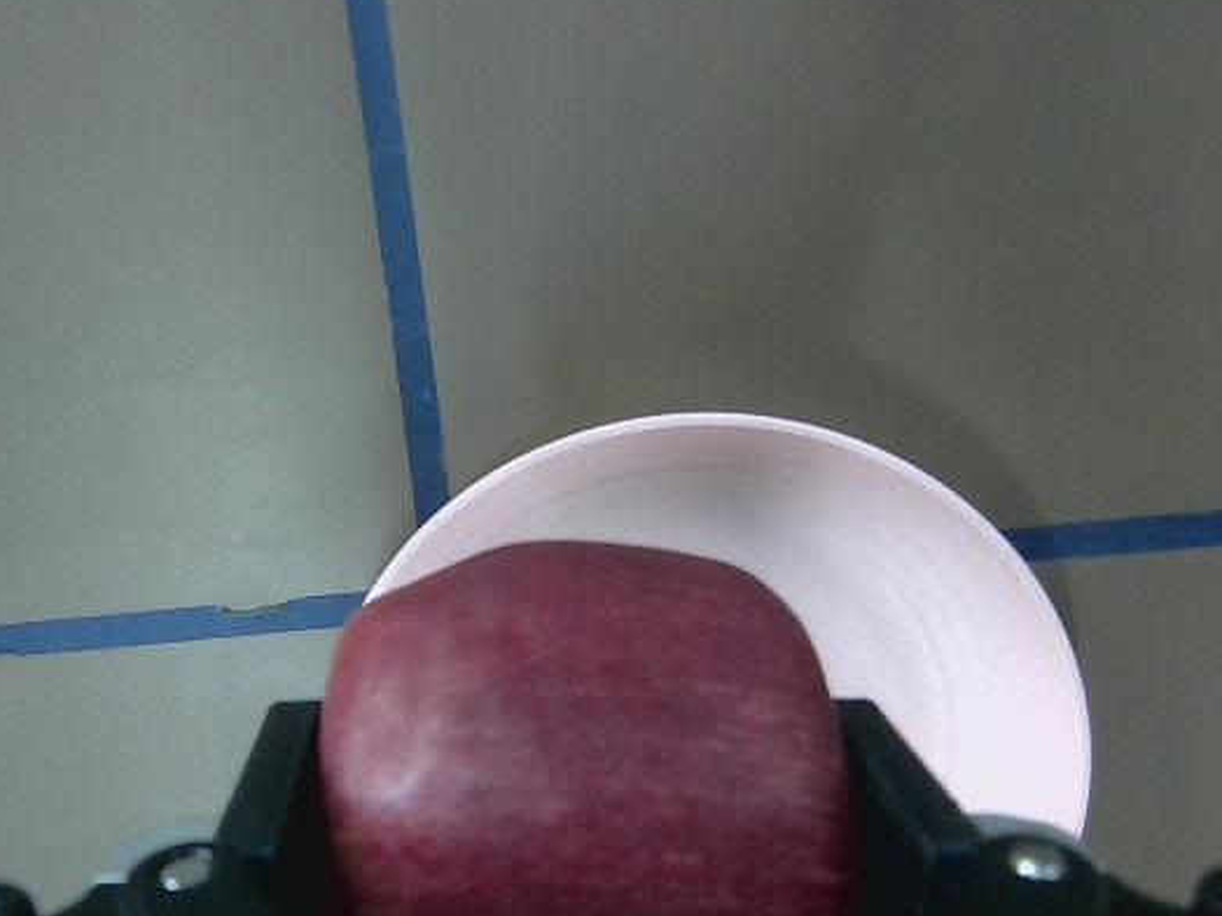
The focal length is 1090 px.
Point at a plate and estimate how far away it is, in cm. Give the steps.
Location: (928, 620)
Opposite edges: (491, 474), (1080, 685)
Size in pixels = √((1080 − 491)² + (685 − 474)²) = 626 px
Real size ≈ 15.5 cm
Depth = focal length × real size / size in pixels = 1090 × 15.5 / 626 = 27.0 cm
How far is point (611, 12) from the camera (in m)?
0.270
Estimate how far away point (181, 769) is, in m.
0.320
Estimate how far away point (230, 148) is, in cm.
28.1
